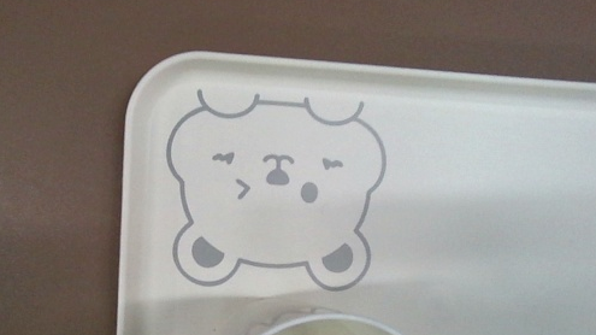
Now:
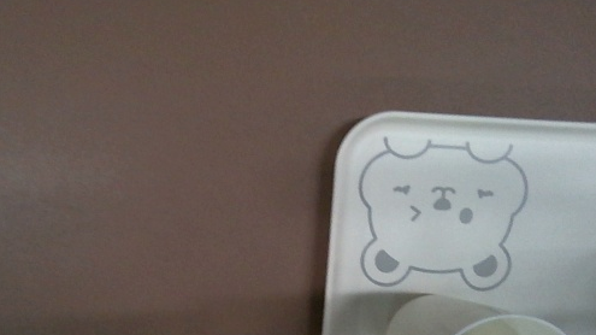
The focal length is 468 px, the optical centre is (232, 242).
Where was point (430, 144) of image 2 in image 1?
[258, 99]
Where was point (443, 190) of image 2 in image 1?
[278, 160]
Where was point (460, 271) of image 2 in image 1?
[305, 265]
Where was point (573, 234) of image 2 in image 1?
[446, 216]
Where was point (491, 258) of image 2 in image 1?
[345, 248]
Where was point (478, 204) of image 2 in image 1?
[324, 177]
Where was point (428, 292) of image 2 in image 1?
[264, 293]
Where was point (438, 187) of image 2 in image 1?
[272, 155]
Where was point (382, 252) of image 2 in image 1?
[201, 240]
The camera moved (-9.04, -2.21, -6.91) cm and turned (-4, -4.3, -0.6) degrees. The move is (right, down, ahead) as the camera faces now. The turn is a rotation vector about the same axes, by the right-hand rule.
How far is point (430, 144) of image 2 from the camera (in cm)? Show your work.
Same point in image 1: (258, 99)
Lens distortion: small
Without the rotation = (258, 99) rotated by (4, 4.3, 0.6) degrees = (296, 62)
Shift in x = 296 − 430 = -134 px
Pixels from centre = 296 − 232 = 64 px
Depth = (focal length × move right − pixels from centre × move ahead) / shift = (468 × (-9.04) − 64 × (-6.91)) / (-134) = (-4230.72 − (-442.24)) / (-134) = -3788.48 / (-134) = 28.3 cm
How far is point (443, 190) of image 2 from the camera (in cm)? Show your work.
Same point in image 1: (278, 160)
Lens distortion: small
Without the rotation = (278, 160) rotated by (4, 4.3, 0.6) degrees = (316, 125)
Shift in x = 316 − 443 = -127 px
Pixels from centre = 316 − 232 = 84 px
Depth = (focal length × move right − pixels from centre × move ahead) / shift = (468 × (-9.04) − 84 × (-6.91)) / (-127) = (-4230.72 − (-580.44)) / (-127) = -3650.28 / (-127) = 28.7 cm
